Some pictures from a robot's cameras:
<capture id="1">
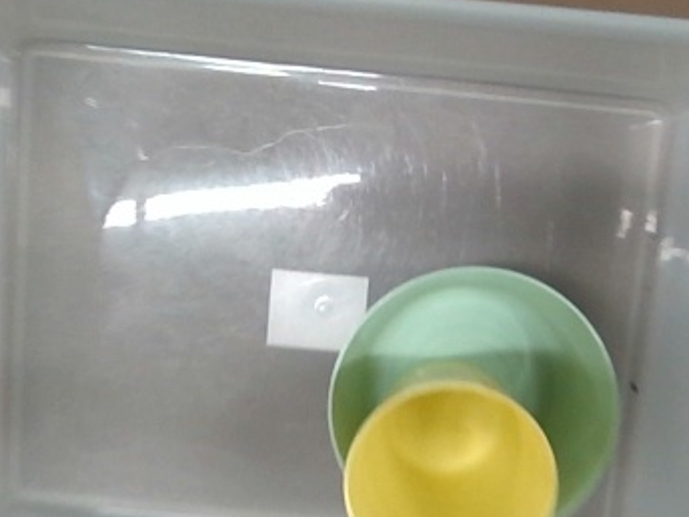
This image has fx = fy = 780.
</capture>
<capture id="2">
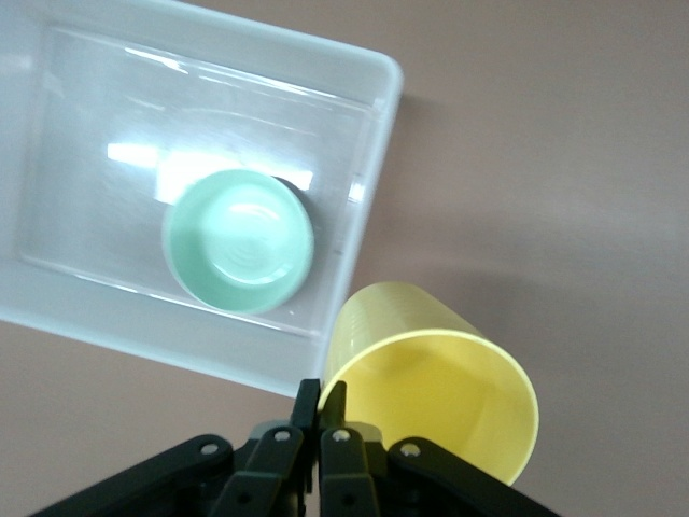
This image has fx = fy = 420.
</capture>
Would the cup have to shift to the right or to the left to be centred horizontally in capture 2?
right
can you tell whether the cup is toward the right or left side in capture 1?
right
